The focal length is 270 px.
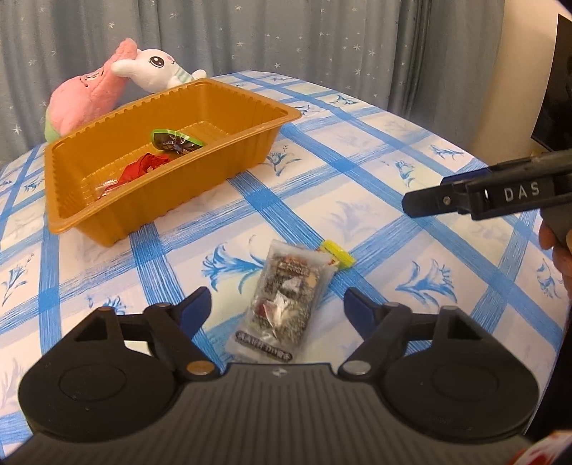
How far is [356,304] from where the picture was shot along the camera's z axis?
11.7cm

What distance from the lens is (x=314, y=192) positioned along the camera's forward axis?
0.894 feet

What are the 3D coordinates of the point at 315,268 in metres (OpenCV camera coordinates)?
(0.021, 0.024, 0.153)

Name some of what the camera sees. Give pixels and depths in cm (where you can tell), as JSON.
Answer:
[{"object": "red wrapper", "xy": [143, 166]}, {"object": "pink plush", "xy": [86, 97], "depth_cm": 33.2}, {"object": "clear snack packet", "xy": [282, 304]}, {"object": "green wrapper", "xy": [177, 140], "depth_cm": 29.4}, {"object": "golden-brown plastic tray", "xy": [172, 107], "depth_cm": 34.8}, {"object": "white bunny plush", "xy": [157, 68], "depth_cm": 36.9}]

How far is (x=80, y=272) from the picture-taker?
195mm

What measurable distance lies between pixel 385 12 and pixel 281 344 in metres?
1.263

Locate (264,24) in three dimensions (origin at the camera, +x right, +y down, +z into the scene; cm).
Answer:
(-4.9, -65.0, 68.1)

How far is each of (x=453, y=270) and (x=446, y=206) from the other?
0.082m

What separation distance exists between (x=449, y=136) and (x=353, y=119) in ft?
3.343

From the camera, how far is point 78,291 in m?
0.180

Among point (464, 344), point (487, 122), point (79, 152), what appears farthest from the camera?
point (487, 122)

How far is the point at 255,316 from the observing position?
0.459 feet

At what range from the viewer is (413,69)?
42.09 inches

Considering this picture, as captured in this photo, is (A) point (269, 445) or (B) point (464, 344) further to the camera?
(B) point (464, 344)

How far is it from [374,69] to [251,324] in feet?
3.996

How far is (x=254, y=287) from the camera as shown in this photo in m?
0.193

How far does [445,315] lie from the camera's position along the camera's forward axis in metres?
0.079

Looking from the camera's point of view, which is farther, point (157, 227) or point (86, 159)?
point (86, 159)
